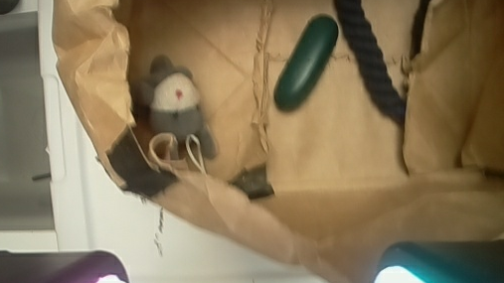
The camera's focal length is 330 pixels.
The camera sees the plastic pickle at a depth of 0.22 m.
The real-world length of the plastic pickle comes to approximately 0.07 m.
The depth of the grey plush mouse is 0.20 m.
